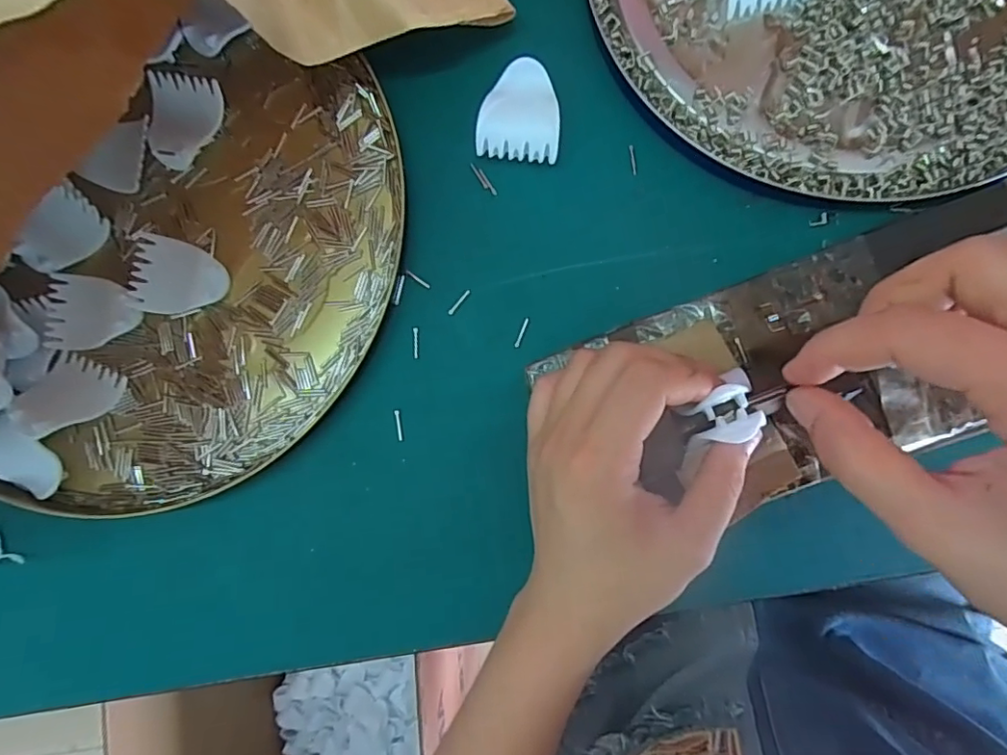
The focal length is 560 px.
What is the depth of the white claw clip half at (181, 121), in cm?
30.0
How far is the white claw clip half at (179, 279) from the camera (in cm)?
29.4
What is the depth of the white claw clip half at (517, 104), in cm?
27.8
